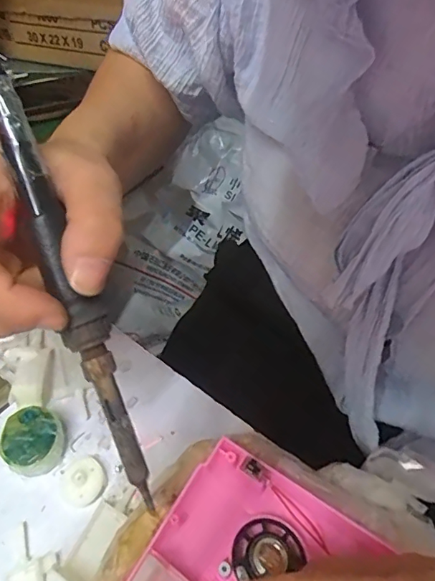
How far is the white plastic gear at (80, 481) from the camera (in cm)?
24.3
